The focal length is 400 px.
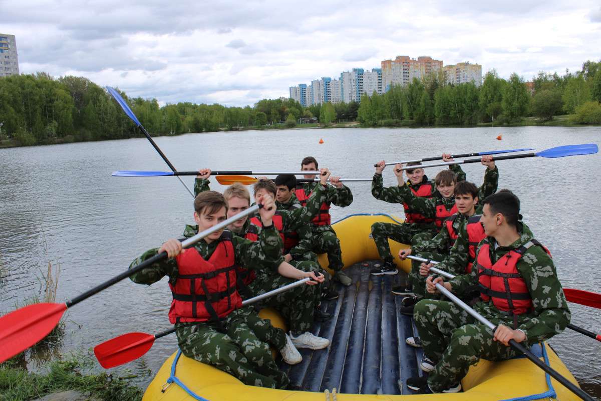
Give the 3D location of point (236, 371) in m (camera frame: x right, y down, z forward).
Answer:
(-0.37, 1.00, 2.33)

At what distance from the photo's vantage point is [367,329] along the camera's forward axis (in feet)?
11.1

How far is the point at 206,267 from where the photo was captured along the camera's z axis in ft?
8.28

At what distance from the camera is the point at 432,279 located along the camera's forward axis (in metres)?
2.77

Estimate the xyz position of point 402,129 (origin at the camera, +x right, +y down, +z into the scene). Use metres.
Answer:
(11.78, -8.25, 46.06)

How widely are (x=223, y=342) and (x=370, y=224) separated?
10.4ft

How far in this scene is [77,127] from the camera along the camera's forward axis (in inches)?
1871

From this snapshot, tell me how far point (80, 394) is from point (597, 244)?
789 cm

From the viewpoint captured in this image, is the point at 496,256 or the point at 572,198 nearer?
the point at 496,256

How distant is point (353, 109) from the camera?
233ft

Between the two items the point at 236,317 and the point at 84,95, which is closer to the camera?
the point at 236,317

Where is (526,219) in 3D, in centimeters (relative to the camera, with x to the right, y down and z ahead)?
(489, 41, 865)

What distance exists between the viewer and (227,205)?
2.73m

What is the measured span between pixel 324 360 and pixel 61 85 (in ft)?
178

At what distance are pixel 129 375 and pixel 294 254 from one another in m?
2.02

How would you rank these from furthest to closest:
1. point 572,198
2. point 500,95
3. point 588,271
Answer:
point 500,95
point 572,198
point 588,271

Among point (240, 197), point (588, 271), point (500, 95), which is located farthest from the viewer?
point (500, 95)

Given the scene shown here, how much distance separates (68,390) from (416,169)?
416 cm

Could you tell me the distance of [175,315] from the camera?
259cm

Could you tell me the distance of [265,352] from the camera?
243 centimetres

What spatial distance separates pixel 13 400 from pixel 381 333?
2937 mm

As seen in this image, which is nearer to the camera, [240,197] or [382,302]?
[240,197]

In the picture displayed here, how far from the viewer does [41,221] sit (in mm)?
10719
